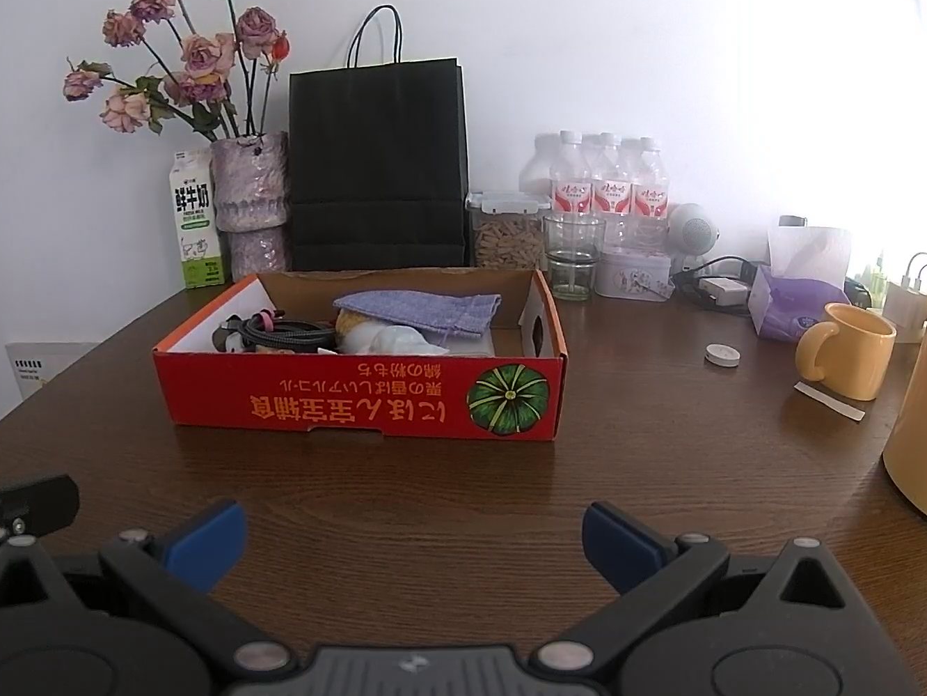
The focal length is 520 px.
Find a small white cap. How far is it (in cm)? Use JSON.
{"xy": [721, 354], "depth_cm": 48.6}
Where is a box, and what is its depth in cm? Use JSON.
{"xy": [454, 396], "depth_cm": 37.2}
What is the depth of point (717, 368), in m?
0.478
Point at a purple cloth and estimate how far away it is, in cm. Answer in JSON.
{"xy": [466, 317], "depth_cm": 47.0}
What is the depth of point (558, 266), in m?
0.662
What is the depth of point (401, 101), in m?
0.635
